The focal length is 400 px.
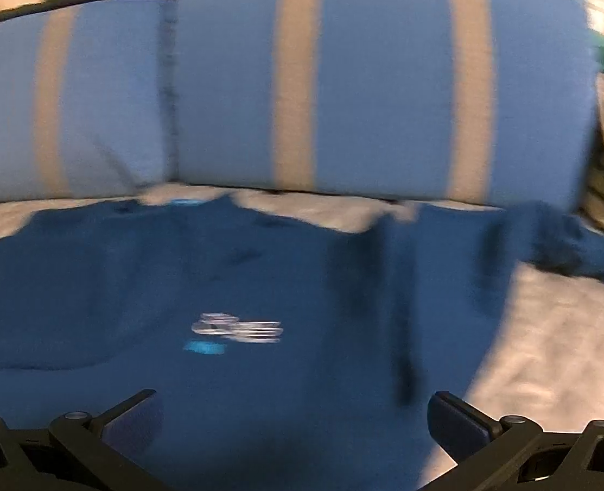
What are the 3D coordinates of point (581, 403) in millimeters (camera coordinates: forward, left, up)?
(238, -214, -112)

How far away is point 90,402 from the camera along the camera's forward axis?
0.824 feet

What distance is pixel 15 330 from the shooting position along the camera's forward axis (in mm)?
303

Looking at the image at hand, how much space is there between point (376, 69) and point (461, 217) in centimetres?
20.8

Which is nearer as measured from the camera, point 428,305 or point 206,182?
point 428,305

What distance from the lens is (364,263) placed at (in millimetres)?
350

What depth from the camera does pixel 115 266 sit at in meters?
0.392

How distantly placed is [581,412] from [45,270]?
0.516 m

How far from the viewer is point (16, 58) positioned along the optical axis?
0.489m

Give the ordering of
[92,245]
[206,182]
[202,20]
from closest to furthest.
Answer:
1. [92,245]
2. [202,20]
3. [206,182]

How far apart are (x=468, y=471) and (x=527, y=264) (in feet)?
1.230

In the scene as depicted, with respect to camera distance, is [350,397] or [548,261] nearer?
[350,397]

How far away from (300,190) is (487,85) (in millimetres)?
280

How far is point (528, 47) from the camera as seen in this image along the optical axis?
407 millimetres

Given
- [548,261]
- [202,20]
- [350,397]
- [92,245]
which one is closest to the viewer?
[350,397]

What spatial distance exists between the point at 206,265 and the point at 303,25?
315mm

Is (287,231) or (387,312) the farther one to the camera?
(287,231)

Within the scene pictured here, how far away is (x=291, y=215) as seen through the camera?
48.2 cm

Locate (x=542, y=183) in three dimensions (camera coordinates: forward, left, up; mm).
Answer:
(462, -312, 89)

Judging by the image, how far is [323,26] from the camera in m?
0.450

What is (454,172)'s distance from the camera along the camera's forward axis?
0.480 meters

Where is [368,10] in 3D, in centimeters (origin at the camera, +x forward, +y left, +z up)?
(43.5, -8.1, 29.0)

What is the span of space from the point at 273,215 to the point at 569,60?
43.1 cm
